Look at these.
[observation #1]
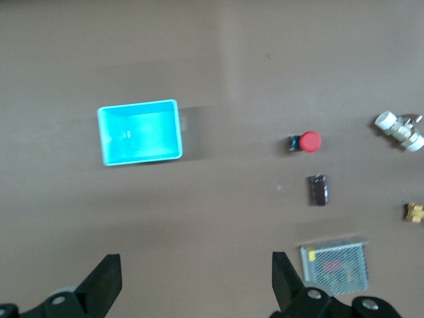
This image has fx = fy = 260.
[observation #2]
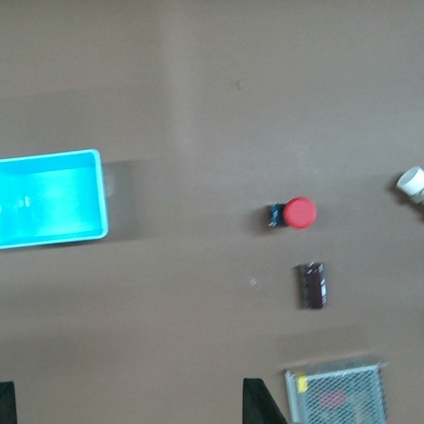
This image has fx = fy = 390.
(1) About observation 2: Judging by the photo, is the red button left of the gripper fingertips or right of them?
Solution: right
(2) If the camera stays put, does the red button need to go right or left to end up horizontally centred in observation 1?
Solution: left
